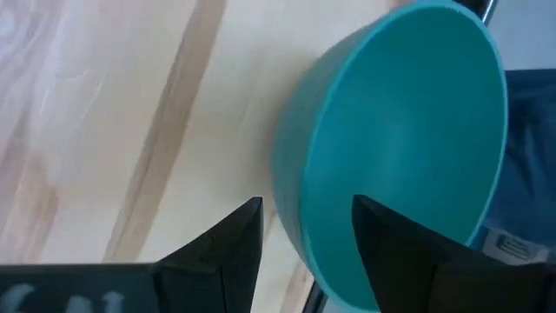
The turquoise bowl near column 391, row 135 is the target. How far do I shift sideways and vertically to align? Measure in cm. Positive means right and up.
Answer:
(6.6, 0.5)
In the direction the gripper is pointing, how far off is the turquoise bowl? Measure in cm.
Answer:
9.2
